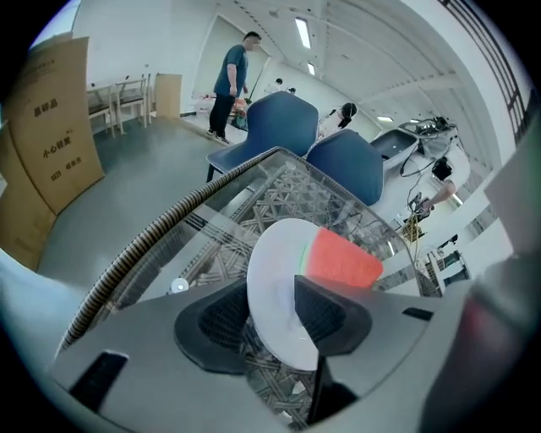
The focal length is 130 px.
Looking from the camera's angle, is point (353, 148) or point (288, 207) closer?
point (288, 207)

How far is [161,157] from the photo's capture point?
1.146 metres

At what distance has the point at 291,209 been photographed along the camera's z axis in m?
0.270

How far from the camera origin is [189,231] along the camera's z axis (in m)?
0.157

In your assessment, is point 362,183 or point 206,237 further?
point 362,183

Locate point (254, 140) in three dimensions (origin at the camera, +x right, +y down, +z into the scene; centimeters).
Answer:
(-12.7, -53.5, 82.9)

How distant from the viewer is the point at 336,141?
0.570 meters

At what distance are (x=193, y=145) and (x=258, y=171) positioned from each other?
193.3 cm

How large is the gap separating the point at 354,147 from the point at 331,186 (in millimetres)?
384

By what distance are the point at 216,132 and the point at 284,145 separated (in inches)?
72.67

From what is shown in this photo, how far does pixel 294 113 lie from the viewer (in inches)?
26.76

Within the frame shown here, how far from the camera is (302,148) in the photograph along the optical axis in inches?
28.64

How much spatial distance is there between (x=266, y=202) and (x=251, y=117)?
2.698 ft

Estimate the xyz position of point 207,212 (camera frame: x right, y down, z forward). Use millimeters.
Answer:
(-101, -5, 185)

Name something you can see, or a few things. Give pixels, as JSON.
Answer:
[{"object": "cardboard box", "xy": [59, 128]}, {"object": "white plate", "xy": [275, 288]}, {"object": "watermelon", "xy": [342, 261]}]

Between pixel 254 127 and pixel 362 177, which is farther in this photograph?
pixel 254 127

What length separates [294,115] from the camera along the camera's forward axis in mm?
682

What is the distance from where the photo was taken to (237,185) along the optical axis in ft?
0.800
